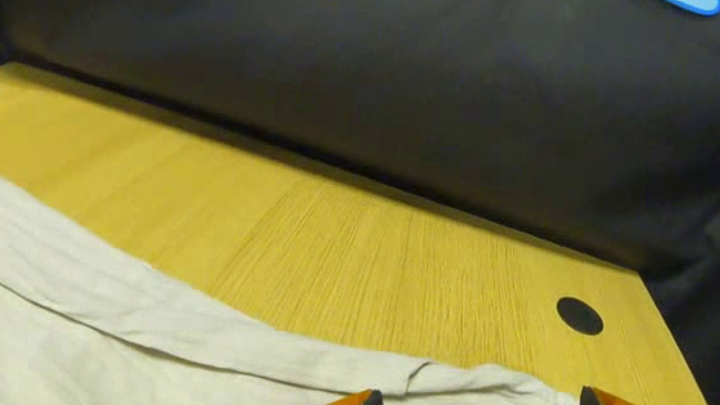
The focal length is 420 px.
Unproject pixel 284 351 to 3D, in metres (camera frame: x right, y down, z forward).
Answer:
(-0.048, 0.094, 0.220)

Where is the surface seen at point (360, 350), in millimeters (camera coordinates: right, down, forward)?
(-4, 101, 238)

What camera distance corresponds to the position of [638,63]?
0.994ft

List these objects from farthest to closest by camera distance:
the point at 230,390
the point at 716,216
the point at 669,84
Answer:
the point at 716,216
the point at 669,84
the point at 230,390

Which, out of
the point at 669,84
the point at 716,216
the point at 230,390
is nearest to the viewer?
the point at 230,390

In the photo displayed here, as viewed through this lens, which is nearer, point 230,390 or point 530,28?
point 230,390

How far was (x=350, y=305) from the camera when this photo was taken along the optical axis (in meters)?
0.281

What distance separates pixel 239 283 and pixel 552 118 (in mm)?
315

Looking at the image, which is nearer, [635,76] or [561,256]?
[635,76]

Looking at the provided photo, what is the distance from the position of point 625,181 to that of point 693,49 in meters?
0.185

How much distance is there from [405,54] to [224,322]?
282 millimetres

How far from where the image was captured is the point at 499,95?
0.351 m

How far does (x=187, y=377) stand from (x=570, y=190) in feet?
1.315

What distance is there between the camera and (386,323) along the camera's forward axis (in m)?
0.274

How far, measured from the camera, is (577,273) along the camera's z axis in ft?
1.345

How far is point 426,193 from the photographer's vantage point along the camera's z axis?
450 mm

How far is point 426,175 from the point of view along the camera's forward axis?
1.392 feet

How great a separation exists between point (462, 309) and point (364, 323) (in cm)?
8.7

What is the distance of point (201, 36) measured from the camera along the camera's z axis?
376 millimetres

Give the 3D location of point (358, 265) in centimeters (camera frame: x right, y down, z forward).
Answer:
(-0.3, 5.6, 32.4)

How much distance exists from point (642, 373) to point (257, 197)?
1.289ft

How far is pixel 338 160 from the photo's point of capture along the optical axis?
447 mm

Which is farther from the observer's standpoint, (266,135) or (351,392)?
(266,135)
